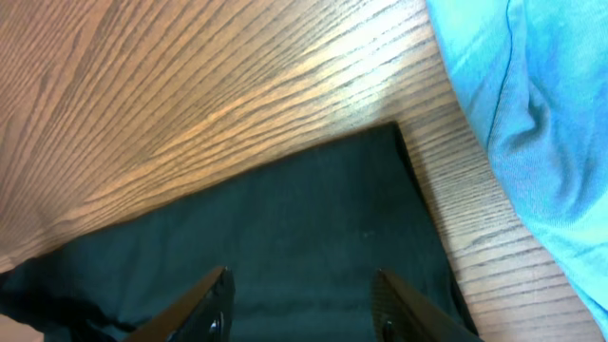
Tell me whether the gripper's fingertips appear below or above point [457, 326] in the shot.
In the shot, the gripper's fingertips are above point [457, 326].
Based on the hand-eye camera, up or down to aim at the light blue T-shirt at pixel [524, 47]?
Needs to go up.
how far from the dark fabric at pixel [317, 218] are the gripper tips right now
It measures 15.1 centimetres.
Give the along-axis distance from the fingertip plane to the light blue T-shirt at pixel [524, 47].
About 8.3 centimetres along the axis.
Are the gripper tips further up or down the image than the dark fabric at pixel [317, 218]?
In the image, the gripper tips appear further down.
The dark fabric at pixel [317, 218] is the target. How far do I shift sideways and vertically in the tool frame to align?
Move 1.2 centimetres right and 6.6 centimetres down.
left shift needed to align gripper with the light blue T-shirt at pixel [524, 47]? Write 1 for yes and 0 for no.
0
